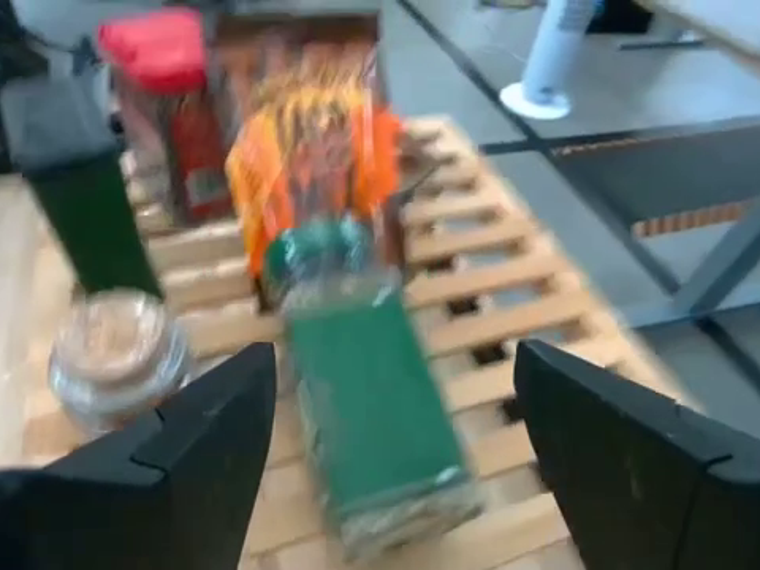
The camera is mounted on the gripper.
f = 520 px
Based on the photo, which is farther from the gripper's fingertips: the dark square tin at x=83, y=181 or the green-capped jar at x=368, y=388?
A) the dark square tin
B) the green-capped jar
A)
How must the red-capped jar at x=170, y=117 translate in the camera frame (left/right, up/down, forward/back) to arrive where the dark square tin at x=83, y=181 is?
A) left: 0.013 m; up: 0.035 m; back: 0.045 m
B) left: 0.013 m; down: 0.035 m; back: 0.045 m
B)
